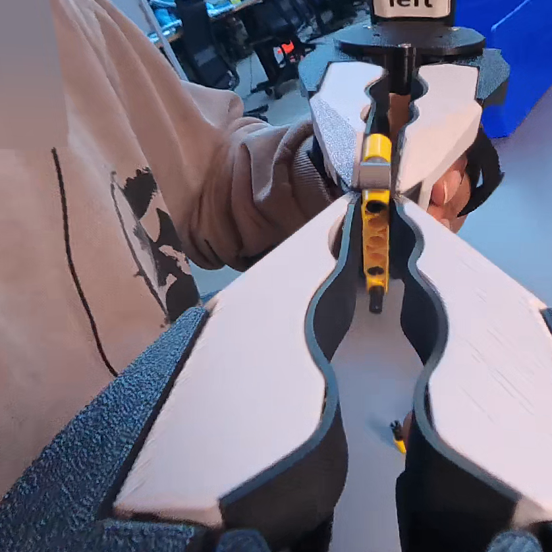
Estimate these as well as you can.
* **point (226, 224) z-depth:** 414 millimetres
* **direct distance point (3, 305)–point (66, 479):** 189 millimetres
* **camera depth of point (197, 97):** 438 millimetres
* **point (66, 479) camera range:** 74 millimetres
